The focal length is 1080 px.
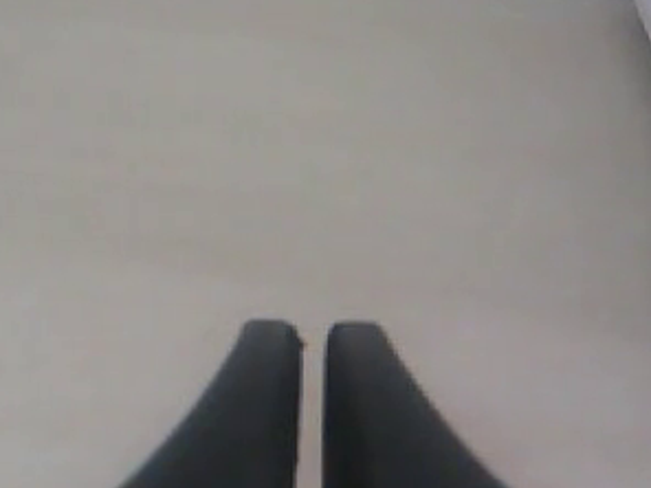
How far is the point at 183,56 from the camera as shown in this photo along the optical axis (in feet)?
1.882

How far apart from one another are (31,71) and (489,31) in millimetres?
259

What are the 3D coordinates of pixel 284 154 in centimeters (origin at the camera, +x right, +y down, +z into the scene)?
(-1.9, -4.1, 50.2)

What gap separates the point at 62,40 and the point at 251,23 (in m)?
0.106

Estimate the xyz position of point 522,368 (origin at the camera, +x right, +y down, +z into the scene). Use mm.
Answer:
(71, 45, 398)

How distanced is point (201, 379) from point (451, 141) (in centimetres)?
19.7

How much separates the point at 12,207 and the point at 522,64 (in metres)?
0.287

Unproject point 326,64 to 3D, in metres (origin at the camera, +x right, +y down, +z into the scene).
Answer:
(0.001, -0.096, 0.575)

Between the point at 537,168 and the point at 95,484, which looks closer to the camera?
the point at 95,484

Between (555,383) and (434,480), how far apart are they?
31.9 centimetres

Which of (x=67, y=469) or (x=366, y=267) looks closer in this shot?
(x=67, y=469)

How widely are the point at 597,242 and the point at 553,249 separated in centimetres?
2.1

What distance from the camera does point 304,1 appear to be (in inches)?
25.14

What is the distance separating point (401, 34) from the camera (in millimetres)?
612

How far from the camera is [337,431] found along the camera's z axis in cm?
9.7

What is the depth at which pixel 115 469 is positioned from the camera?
350 millimetres

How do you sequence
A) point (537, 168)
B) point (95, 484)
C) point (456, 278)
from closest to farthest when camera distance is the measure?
point (95, 484) → point (456, 278) → point (537, 168)

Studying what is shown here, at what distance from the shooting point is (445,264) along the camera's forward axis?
1.455ft

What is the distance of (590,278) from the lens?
0.443 meters

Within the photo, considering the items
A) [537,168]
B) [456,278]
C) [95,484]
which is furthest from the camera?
[537,168]

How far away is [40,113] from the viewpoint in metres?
0.518

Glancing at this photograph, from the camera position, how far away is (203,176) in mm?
483

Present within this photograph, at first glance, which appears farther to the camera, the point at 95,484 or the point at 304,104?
the point at 304,104
